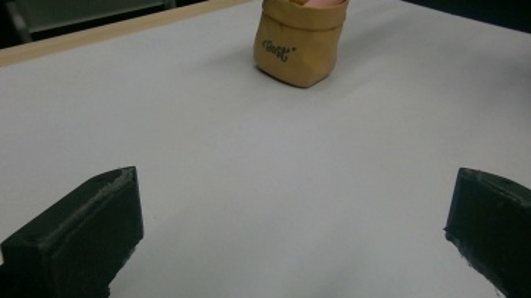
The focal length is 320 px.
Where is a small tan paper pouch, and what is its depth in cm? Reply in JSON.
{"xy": [298, 31], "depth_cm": 27.6}
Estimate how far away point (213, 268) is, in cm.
16.8
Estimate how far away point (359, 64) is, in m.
0.368
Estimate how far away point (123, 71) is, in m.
0.313
